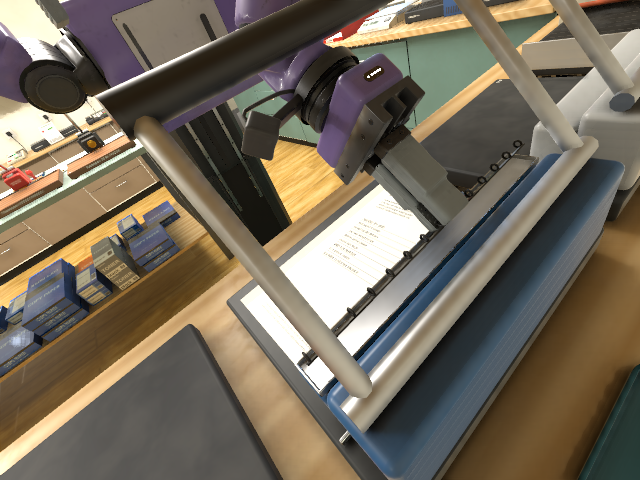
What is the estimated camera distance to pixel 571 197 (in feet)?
0.746

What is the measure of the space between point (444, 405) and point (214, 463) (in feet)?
0.709

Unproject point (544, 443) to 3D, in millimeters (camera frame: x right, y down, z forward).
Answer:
(169, 153, 221)

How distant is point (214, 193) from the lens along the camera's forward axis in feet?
0.488

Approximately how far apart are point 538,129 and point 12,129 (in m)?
4.398

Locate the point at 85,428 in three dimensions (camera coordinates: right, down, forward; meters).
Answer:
(-0.261, 0.210, 0.326)

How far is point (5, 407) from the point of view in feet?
5.483

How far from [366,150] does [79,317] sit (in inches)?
76.85

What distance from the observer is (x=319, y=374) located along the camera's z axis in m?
0.204

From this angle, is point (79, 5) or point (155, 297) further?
point (155, 297)

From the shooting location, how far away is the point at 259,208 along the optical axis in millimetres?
1059

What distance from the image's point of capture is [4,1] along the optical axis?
266.7 centimetres

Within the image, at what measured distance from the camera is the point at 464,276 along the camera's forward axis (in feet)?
0.611

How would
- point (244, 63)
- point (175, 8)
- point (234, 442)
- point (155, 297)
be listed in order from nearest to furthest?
1. point (244, 63)
2. point (234, 442)
3. point (175, 8)
4. point (155, 297)

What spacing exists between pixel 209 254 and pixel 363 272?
198.1 cm

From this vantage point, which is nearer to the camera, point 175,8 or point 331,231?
point 331,231

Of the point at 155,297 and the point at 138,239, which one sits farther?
the point at 155,297

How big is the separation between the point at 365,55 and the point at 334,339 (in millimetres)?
1950

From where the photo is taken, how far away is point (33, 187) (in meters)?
1.395

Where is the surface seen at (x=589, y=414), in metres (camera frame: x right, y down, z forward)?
(0.206, 0.134, 0.224)

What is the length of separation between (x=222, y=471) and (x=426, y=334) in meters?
0.219

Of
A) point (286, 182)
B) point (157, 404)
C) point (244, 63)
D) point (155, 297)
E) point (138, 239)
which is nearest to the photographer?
point (244, 63)

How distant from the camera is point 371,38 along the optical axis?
5.193 ft
